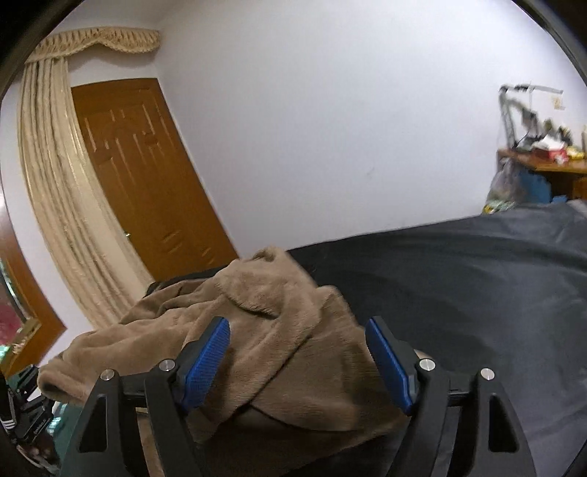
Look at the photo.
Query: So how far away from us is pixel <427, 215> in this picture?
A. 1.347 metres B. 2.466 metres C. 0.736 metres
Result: A
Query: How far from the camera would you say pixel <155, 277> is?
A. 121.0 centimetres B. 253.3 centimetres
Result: A
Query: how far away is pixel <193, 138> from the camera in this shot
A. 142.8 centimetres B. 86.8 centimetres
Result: A
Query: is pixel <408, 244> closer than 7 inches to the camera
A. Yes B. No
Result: B
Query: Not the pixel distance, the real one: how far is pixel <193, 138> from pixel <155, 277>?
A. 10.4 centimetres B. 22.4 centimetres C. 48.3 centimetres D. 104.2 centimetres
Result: D
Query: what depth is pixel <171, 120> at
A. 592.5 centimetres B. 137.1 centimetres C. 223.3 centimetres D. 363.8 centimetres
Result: B
